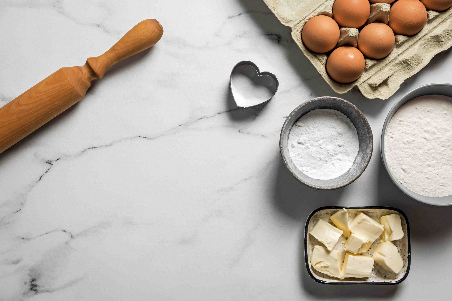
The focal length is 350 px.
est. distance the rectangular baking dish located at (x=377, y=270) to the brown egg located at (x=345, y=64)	24.7 cm
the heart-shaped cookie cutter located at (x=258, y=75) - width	5.9 cm
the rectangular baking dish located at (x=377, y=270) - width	12.7 cm
